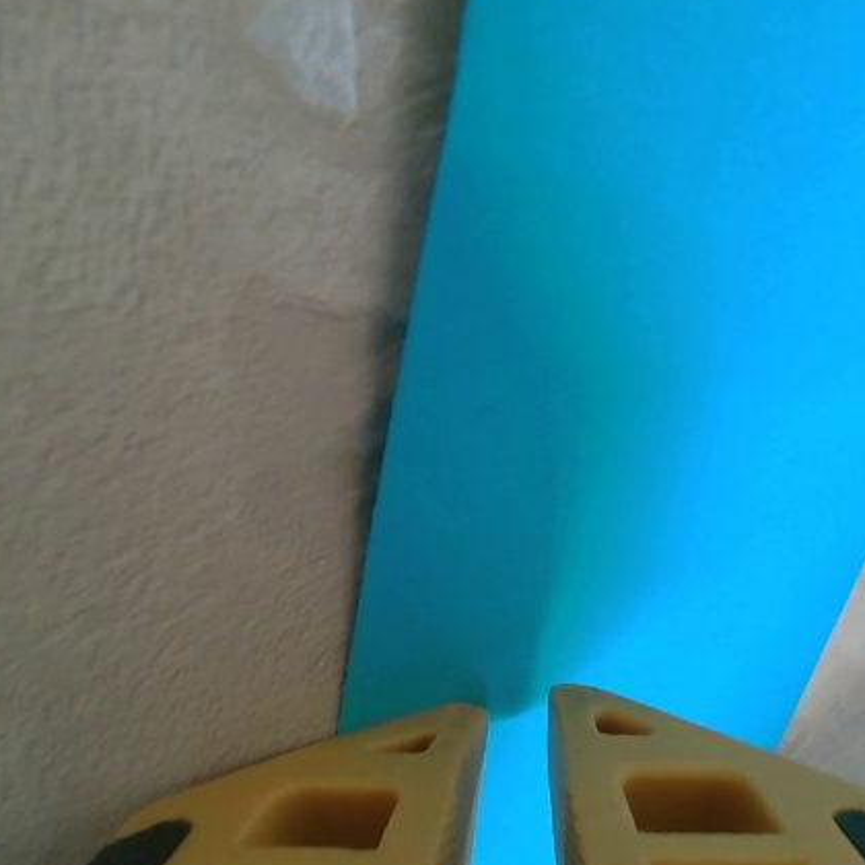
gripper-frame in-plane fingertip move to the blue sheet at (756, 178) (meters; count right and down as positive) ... +0.03, -0.06
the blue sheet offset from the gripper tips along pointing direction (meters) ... 0.02
